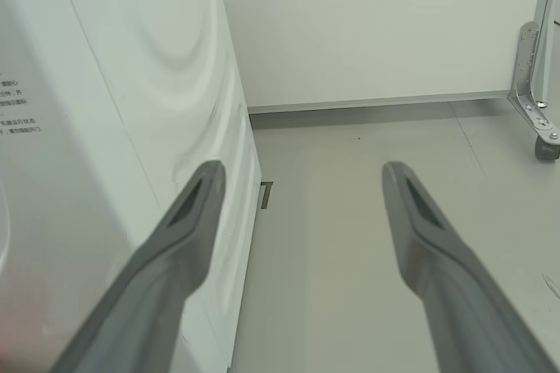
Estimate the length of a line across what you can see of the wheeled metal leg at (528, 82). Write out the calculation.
Actual size ≈ 26.1 cm
Opposite edges: (519, 40), (547, 160)
Size in the image = √((547 - 519)² + (160 - 40)²) = 123 px
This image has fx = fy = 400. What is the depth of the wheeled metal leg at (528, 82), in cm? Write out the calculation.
Depth = focal length · actual size / size in the image = 400 · 26.1 / 123 = 84.9 cm
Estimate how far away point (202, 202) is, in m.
0.092
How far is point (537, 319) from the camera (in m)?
0.561
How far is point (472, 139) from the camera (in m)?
0.920
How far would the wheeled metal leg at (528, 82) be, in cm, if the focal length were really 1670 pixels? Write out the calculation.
Depth = focal length · actual size / size in the image = 1670 · 26.1 / 123 = 354.4 cm
